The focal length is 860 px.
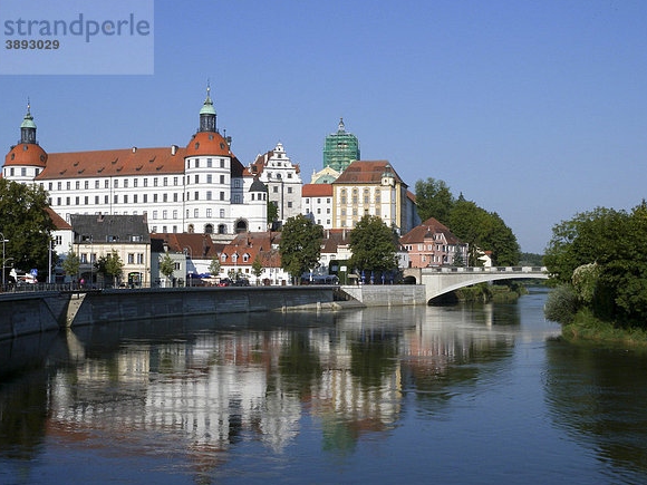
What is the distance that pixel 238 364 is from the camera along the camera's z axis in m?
51.0

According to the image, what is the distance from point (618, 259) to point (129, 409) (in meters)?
32.2

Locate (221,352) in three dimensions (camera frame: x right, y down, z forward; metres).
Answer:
(-6.68, 7.23, 56.38)

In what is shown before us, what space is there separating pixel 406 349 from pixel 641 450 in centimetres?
3044

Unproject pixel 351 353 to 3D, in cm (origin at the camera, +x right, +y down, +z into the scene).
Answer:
(186, 730, 5638)

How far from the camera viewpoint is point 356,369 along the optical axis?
48.9 metres

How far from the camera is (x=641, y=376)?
43746mm

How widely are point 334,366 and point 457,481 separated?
24.5 meters

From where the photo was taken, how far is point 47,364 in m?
48.7

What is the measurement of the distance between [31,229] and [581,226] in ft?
158

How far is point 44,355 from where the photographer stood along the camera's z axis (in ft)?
172

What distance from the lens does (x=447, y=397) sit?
129 ft

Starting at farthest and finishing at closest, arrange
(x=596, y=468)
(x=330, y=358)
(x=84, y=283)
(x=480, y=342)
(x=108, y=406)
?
(x=84, y=283) → (x=480, y=342) → (x=330, y=358) → (x=108, y=406) → (x=596, y=468)

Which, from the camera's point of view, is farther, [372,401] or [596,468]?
[372,401]

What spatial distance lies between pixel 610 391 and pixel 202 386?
63.6 feet

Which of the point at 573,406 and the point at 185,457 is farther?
the point at 573,406

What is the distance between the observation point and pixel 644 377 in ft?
142

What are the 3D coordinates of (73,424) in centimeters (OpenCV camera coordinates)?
(-955, 693, 3280)

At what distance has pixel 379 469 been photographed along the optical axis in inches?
1066

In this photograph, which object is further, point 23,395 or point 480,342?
point 480,342

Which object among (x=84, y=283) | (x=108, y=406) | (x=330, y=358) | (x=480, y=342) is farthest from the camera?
(x=84, y=283)

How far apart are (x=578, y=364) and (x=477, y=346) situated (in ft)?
40.2

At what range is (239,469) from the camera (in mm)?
26642
